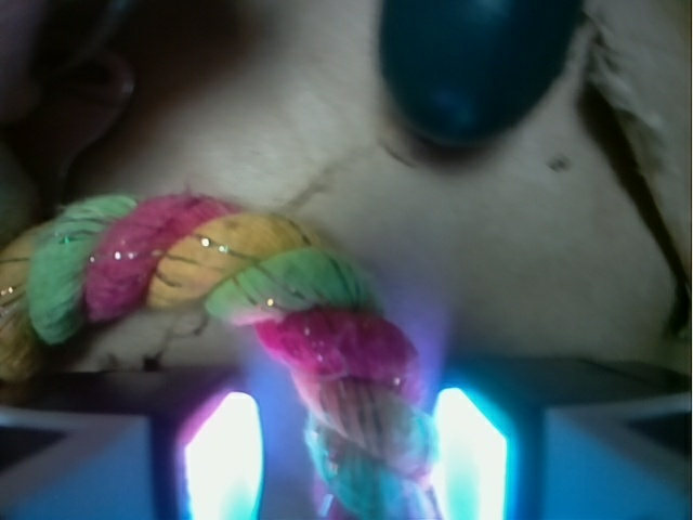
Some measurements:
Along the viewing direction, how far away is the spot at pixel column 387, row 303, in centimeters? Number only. 6.1
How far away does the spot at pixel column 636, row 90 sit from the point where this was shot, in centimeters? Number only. 5.0
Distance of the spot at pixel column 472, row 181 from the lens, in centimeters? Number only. 5.8
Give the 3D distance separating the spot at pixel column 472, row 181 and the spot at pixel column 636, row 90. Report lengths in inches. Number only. 1.1
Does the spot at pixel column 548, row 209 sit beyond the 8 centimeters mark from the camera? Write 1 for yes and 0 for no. 0
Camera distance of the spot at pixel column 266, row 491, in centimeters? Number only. 6.5
